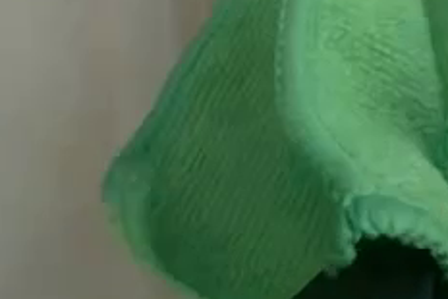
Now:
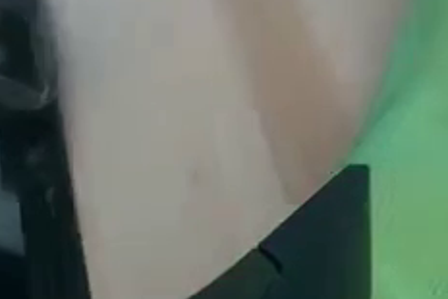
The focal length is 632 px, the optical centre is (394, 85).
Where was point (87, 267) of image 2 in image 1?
out of view
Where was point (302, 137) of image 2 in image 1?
out of view
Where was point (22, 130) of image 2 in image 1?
out of view
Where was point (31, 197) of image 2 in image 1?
out of view
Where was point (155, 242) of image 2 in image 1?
out of view
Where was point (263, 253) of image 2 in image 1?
on the gripper
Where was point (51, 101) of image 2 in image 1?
out of view
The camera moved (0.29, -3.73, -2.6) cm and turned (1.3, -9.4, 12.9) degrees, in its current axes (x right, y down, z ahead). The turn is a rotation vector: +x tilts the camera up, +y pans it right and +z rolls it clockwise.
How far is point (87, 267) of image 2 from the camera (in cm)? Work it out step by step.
In image 1: out of view, so can't triangulate
Depth by eye: about 20.1 cm
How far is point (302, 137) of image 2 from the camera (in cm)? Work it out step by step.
In image 1: out of view, so can't triangulate
Depth by eye: about 20.4 cm
